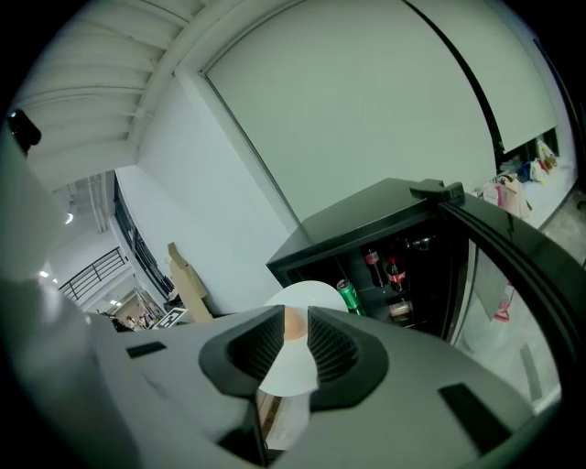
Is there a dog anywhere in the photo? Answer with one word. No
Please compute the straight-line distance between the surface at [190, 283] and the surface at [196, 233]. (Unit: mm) 647 millimeters.
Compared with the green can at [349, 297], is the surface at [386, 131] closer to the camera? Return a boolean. False
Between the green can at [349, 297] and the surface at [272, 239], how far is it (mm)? 557 millimeters.
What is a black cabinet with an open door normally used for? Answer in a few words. Storing things inside
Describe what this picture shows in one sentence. A fisheye view past a gripper's dark jaws shows an open black cabinet holding drinks, in a bright room with white walls and large pale panels.
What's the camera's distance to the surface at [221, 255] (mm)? 1065 millimeters.
